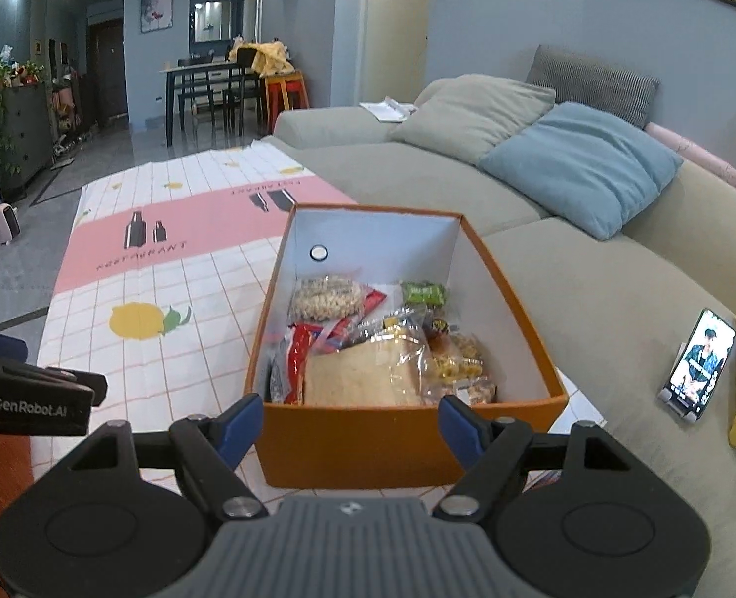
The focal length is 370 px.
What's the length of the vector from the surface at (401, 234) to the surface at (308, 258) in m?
My estimate is 0.12 m.
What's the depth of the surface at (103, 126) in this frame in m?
Its depth is about 3.89 m.
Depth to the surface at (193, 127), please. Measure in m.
Somewhere near 3.47 m.
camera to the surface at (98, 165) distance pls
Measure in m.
Looks like 2.45 m.
